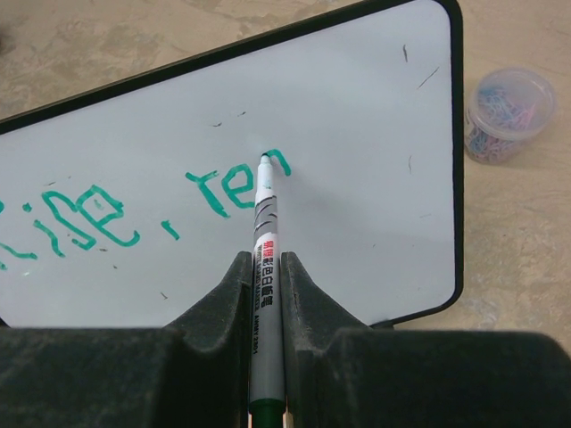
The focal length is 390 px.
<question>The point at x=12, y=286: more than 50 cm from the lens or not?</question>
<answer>no</answer>
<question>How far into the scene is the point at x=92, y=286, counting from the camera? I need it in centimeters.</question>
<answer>Roughly 22.9 cm from the viewpoint.</answer>
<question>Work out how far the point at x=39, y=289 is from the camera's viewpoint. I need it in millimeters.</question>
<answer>That's 226 mm.</answer>
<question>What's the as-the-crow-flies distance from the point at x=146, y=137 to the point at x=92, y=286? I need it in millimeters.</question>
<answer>They're about 105 mm apart.</answer>
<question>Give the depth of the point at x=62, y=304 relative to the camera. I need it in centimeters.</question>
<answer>I'd say 23.4 cm.</answer>
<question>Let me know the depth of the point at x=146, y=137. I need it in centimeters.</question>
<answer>The camera is 18.5 cm from the point at x=146, y=137.</answer>
